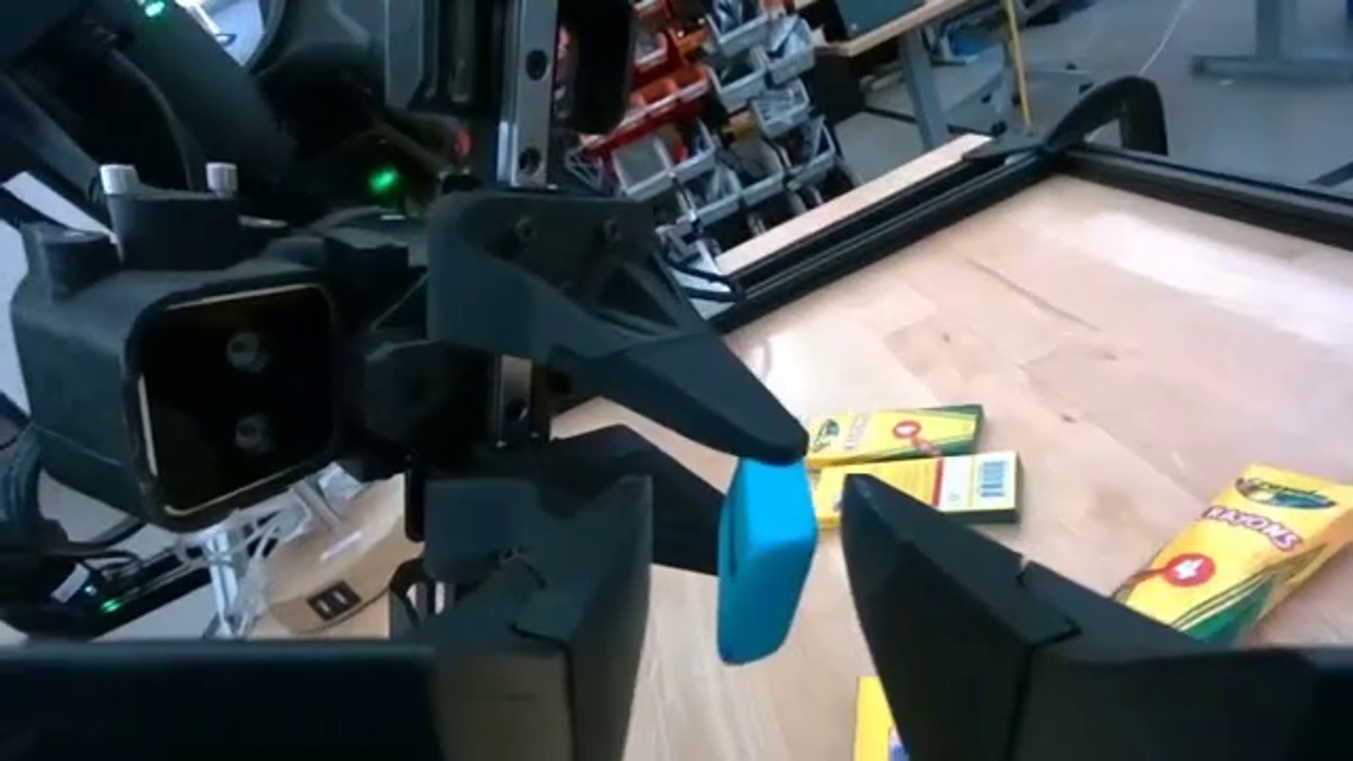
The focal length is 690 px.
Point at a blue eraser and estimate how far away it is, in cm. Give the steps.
Position in the image: (768, 525)
Opposite edges: (768, 466), (768, 654)
Apparent size = 654 − 466 = 188 px
Real size ≈ 3.0 cm
Depth = focal length × real size / apparent size = 690 × 3.0 / 188 = 11.0 cm
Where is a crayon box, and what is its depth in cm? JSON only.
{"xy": [1271, 529], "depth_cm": 22.3}
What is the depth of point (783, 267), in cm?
59.0
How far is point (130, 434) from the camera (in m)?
0.122
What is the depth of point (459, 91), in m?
0.140
